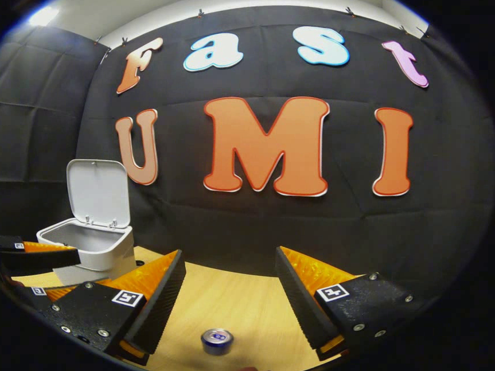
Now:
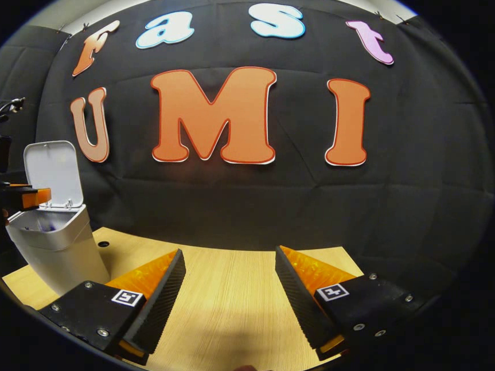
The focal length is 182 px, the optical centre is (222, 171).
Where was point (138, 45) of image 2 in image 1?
[186, 66]
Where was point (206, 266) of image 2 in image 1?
[243, 293]
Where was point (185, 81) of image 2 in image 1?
[240, 110]
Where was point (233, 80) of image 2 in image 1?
[288, 111]
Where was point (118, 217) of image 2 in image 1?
[158, 239]
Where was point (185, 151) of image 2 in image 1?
[238, 181]
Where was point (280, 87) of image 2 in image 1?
[332, 118]
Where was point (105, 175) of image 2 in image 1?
[149, 197]
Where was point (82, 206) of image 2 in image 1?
[127, 228]
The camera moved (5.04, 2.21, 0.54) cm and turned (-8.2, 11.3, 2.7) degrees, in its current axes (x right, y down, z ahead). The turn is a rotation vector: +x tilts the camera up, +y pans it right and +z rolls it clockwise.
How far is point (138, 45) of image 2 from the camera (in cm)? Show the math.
In image 1: (186, 66)
Lens distortion: too large to triangulate
Depth by eye ≈ 47.2 cm
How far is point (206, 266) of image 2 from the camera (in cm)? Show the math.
In image 1: (243, 293)
Lens distortion: too large to triangulate
Depth by eye ≈ 52.6 cm
